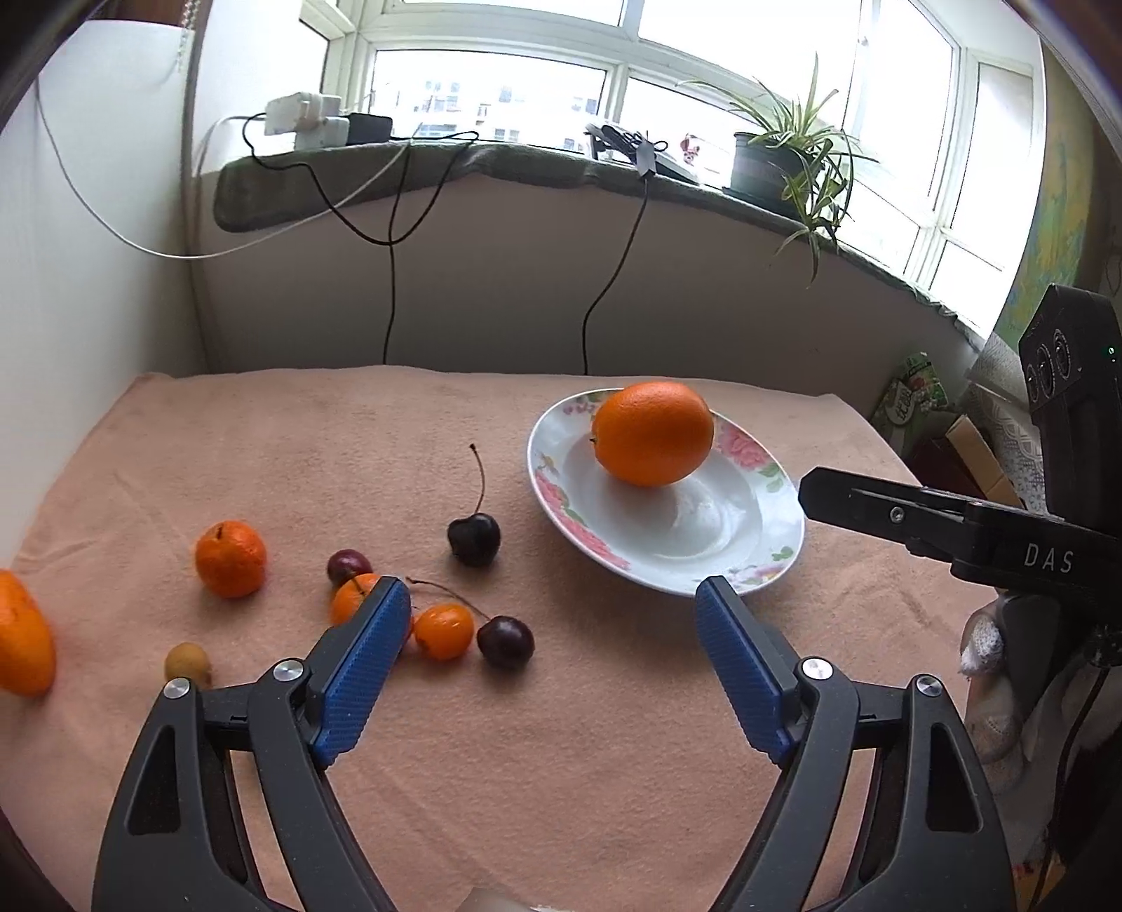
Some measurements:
After a horizontal flip of the picture, would the mandarin at pixel (230, 558) sit further to the left or right than the potted plant?

right

With y measured upward from the image's bottom edge, is the y of the potted plant greater than the y of the mandarin at pixel (230, 558)?

yes

In image terms, which way, left or right, should the gripper shift to go from the potted plant over to the mandarin at pixel (230, 558)?

left

Relative to the potted plant, does the large orange at pixel (653, 433) belong to the background or the foreground of the shot?

the foreground

Suppose the potted plant were placed in the mandarin at pixel (230, 558)'s spot. Would it appear larger in the camera image than it does now?

yes

